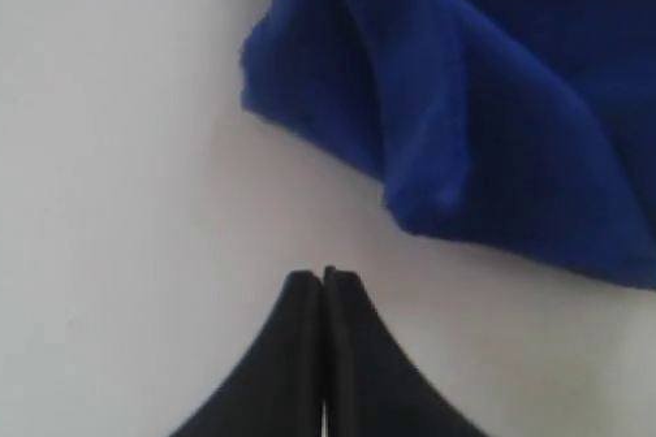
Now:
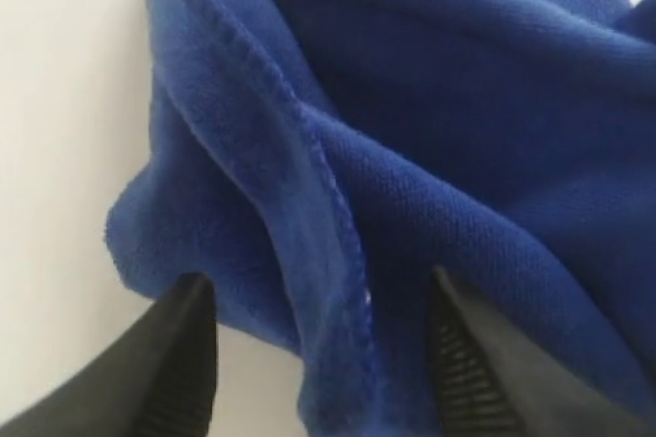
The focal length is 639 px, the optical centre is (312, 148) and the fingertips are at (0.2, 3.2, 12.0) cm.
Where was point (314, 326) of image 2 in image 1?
[409, 135]
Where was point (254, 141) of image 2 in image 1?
out of view
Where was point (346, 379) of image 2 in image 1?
[438, 165]
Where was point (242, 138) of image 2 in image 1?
out of view
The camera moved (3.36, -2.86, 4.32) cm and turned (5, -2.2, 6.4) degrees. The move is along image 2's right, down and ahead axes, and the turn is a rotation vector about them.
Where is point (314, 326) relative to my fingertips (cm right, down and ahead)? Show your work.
Same point in image 1: (409, 135)
Lens distortion: small
With the camera's turn undone = (409, 135) rotated by (-5, 2.2, -6.4) degrees = (435, 179)
Disparity in y = 179 - 326 = -147 px
Pixels from centre = 179 - 148 = 31 px
Depth = (focal length × move down - pixels from centre × move ahead) / disparity = (639 × (-2.86) - 31 × 4.32) / (-147) = (-1827.54 - 133.92) / (-147) = -1961.46 / (-147) = 13.3 cm
Right of the camera = (x - centre x) × depth / focal length = (314 - 312) × 13.3 / 639 = 0.0 cm
Down from the camera = (y - centre y) × depth / focal length = (326 - 148) × 13.3 / 639 = 3.7 cm
From the fingertips = (right, down, depth) - fingertips = (0.0, 3.7, 13.3) - (0.2, 3.2, 12.0) = (-0.2, 0.5, 1.3) cm
Would the fingertips close on that exact spot? maybe
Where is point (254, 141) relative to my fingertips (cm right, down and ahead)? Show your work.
Same point in image 1: out of view, so can't triangulate
Depth by eye ≈ 13.5 cm
Right of the camera = (x - centre x) × depth / focal length = (254 - 312) × 13.5 / 639 = -1.2 cm
Down from the camera = (y - centre y) × depth / focal length = (141 - 148) × 13.5 / 639 = -0.1 cm
From the fingertips = (right, down, depth) - fingertips = (-1.2, -0.1, 13.5) - (0.2, 3.2, 12.0) = (-1.4, -3.3, 1.5) cm
Would the fingertips close on that exact spot? no
